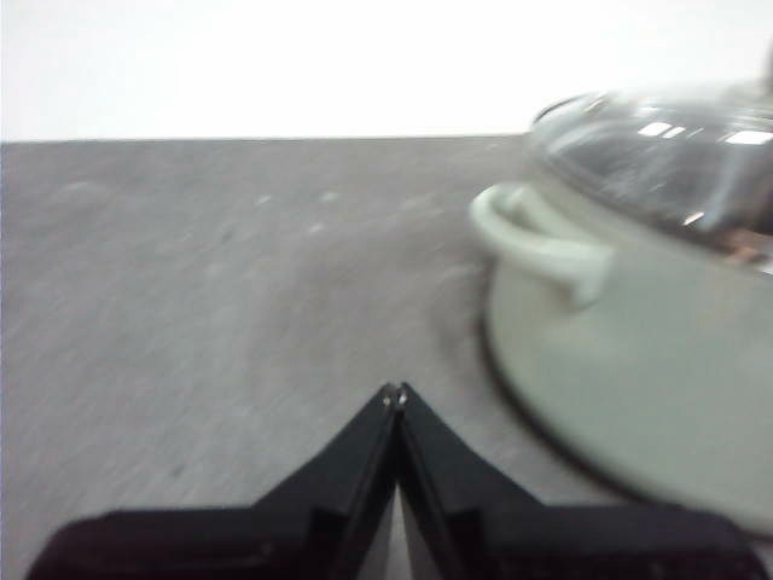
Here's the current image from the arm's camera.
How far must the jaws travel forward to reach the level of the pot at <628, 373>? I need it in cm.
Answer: about 8.4 centimeters
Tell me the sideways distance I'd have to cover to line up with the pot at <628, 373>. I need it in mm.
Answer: right by 95 millimeters
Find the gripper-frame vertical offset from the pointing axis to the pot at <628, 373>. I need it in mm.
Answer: down by 39 millimeters
